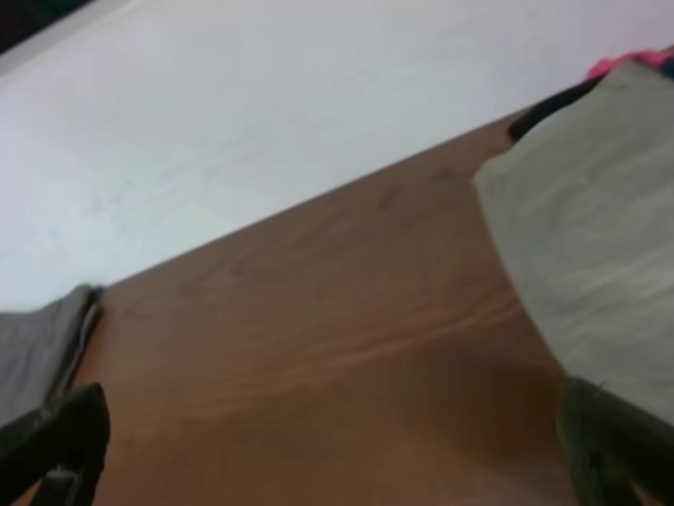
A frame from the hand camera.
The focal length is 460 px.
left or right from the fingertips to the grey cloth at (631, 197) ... Right.
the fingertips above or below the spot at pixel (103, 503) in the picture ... Above.
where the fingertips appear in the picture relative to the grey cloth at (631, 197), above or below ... Below.
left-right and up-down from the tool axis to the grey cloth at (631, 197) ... 28.0 cm right, 5.8 cm down.
